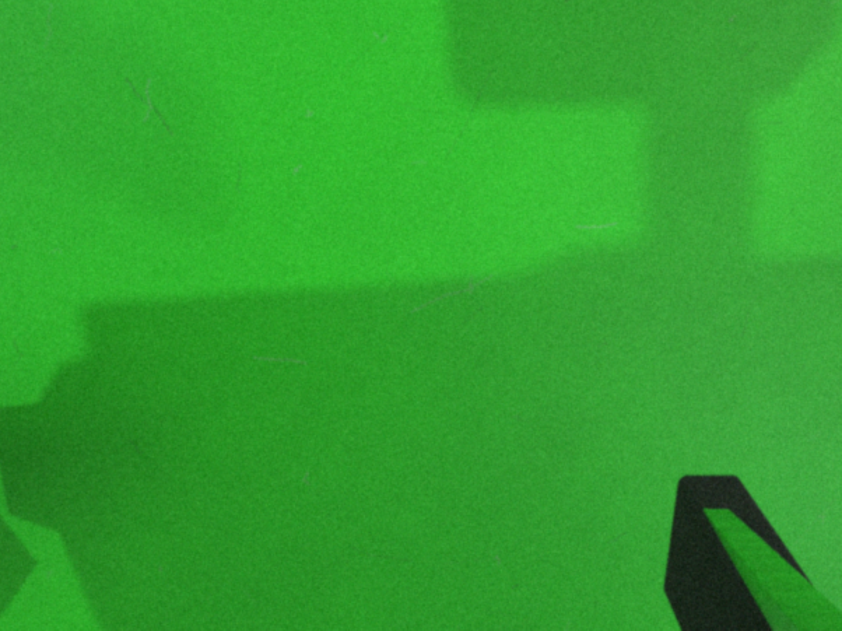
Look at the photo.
what sideways move puts the gripper in line with the surface at <662, 550>?
1) 6.3 cm to the right 2) 6.3 cm to the left
1
how far ahead of the gripper tips is the surface at <785, 175> along its axis
1) 5.5 cm 2) 2.9 cm 3) 10.3 cm
1
Looking at the wrist feed, should the fingers be moved up or down to point at the surface at <371, 300>?
1) up 2) down
1
sideways move needed to align with the surface at <785, 175>?
1) 7.8 cm to the left 2) 7.8 cm to the right
2
Please tell me if, in the camera image, the end effector must shift up or down to be aimed at the surface at <662, 550>.
1) up 2) down
2
